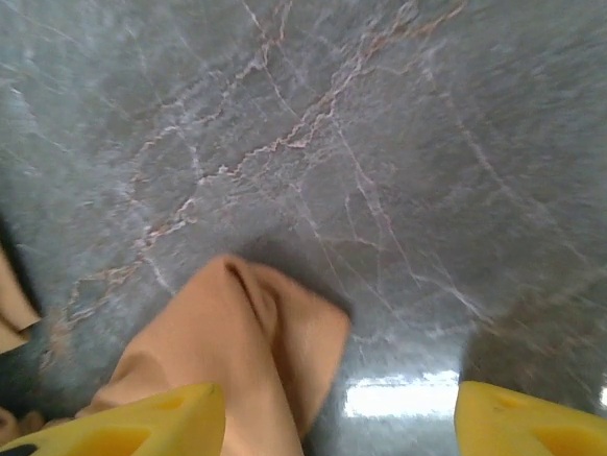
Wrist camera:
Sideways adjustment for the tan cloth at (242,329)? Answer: Should be 25 millimetres to the left.
